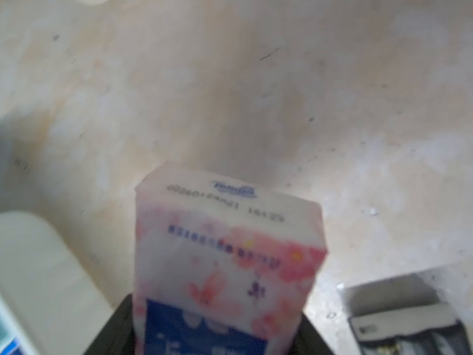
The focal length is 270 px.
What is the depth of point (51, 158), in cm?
19.6
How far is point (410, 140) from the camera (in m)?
0.140
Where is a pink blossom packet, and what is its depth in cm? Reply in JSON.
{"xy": [232, 252], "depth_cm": 5.8}
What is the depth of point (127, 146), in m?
0.180
